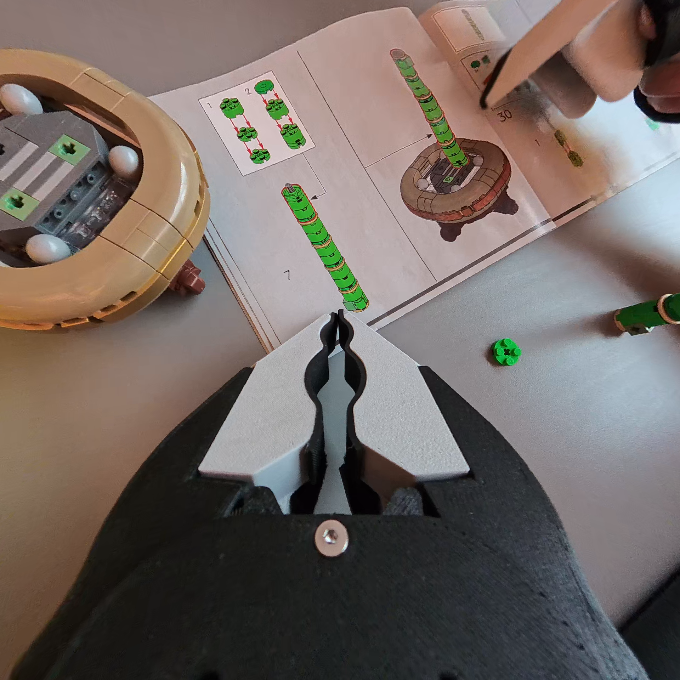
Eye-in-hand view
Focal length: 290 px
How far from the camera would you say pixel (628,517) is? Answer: 162 mm.
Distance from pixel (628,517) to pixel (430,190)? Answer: 222 mm.
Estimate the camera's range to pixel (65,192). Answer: 93 mm.
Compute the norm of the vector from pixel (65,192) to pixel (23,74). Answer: 48 mm.
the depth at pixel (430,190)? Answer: 177 mm.
